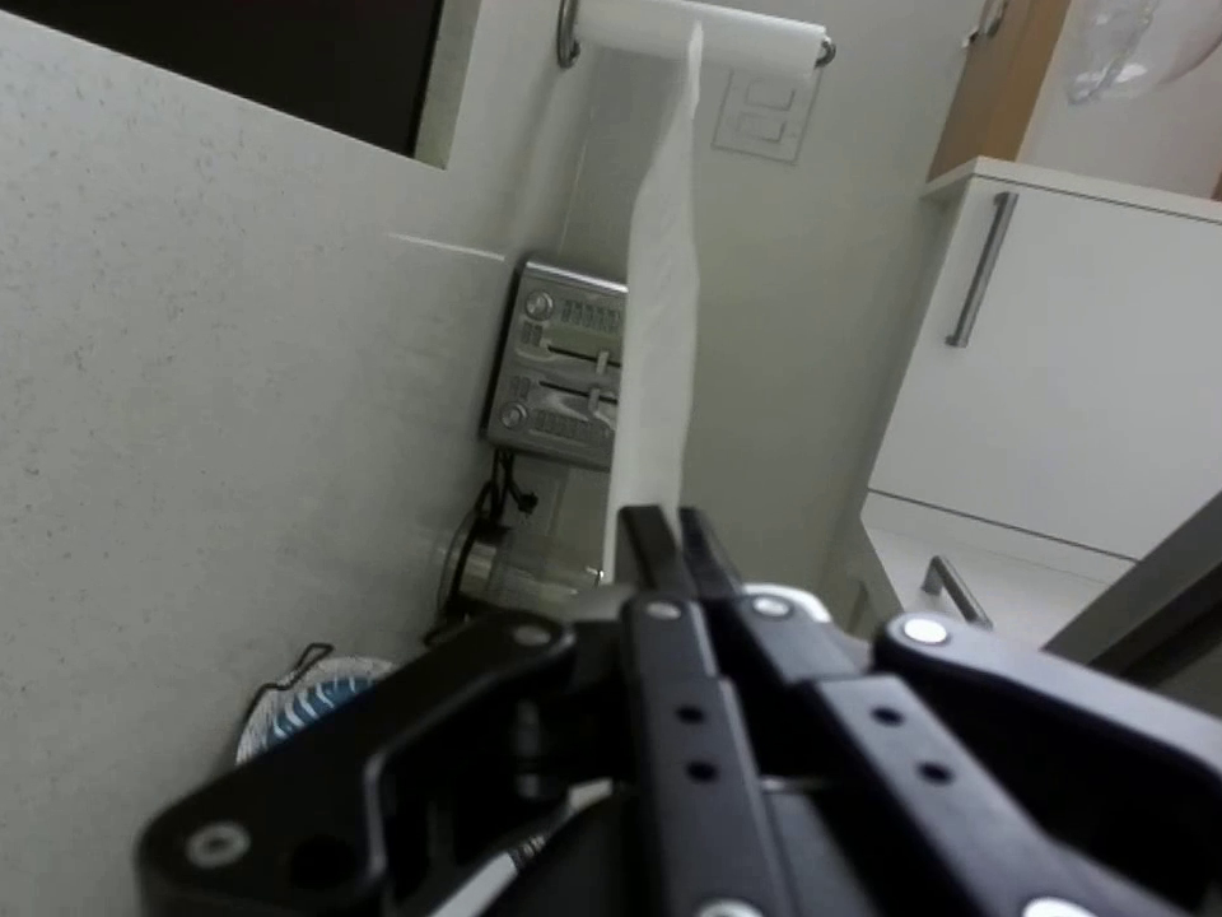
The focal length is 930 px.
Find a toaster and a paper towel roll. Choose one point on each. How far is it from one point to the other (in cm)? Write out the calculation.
Toaster: pixel (554, 363), depth ~ 118.8 cm
Paper towel roll: pixel (744, 40), depth ~ 105.2 cm
Difference across the image ~ 40.5 cm
Depth difference = 118.8 - 105.2 = 13.6 cm
Distance = sqrt(difference across the image**2 + depth difference**2) = sqrt(40.5**2 + 13.6**2) = 42.7 cm
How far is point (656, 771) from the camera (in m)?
0.09
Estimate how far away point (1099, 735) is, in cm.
10.1
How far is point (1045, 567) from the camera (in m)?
1.07
